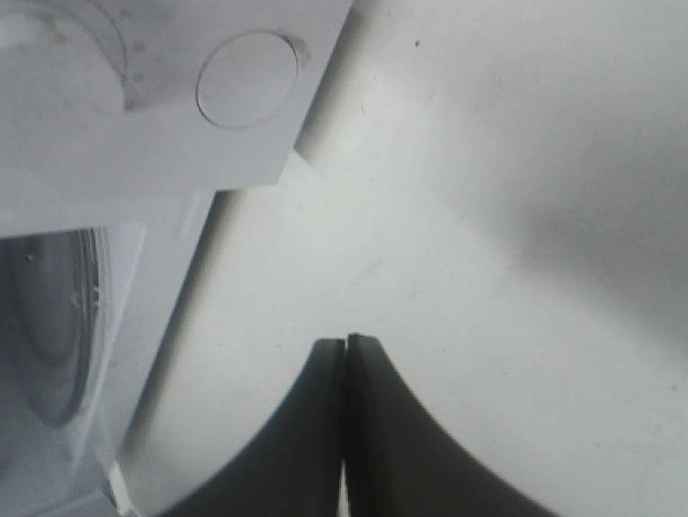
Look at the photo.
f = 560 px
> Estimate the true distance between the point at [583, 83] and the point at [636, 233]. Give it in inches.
1.6 inches.
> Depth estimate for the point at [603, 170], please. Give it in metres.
0.145 metres.
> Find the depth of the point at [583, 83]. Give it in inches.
5.7 inches.
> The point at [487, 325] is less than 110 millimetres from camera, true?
No.
